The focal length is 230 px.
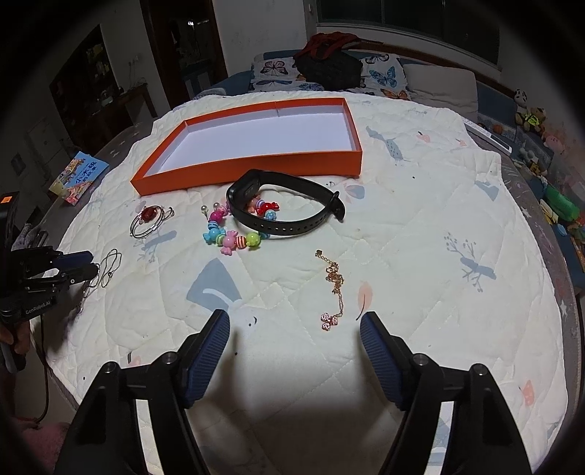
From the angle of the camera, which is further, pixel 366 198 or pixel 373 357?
pixel 366 198

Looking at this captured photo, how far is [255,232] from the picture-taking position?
7.45 inches

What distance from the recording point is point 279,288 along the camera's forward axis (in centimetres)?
15.8

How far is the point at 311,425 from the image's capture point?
0.104 meters

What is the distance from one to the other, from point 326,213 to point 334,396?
5.43 inches

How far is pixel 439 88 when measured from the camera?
3.351ft

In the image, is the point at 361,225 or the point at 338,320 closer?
the point at 338,320

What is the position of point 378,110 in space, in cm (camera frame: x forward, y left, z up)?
(33.6, -15.9, 26.5)

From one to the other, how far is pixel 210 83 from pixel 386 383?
152.46 inches

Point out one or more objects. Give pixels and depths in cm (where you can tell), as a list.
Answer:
- orange box (292, 163): 21.3 cm
- colourful bead bracelet (234, 234)
- red knot charm (148, 219): 22.7 cm
- silver chain necklace (108, 269)
- gold chain (335, 289)
- black wristband (285, 212): 20.1 cm

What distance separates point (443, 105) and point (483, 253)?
1.675 meters

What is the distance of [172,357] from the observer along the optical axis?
0.072 metres

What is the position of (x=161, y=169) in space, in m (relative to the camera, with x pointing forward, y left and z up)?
(0.293, 0.209, 0.131)

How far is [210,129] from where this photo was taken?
34.5 centimetres

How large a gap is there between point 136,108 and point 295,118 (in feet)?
9.971

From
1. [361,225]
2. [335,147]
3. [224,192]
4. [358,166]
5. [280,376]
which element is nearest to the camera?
[280,376]

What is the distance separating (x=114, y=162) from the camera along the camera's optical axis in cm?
38.6

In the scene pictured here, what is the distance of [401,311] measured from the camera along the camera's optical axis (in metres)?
0.139
